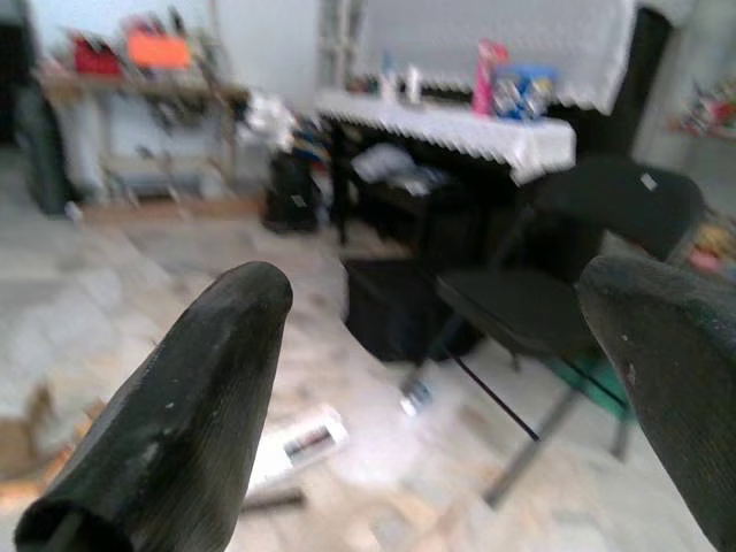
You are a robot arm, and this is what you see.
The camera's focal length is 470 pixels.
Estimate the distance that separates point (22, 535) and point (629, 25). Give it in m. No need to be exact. ~1.71 m
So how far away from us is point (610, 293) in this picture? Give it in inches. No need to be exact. ~4 in
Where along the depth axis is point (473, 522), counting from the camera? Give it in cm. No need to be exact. ~103 cm
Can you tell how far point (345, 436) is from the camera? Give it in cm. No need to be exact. ~119 cm
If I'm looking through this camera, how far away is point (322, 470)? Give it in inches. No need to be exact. ~43 in
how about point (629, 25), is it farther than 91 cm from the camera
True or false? true
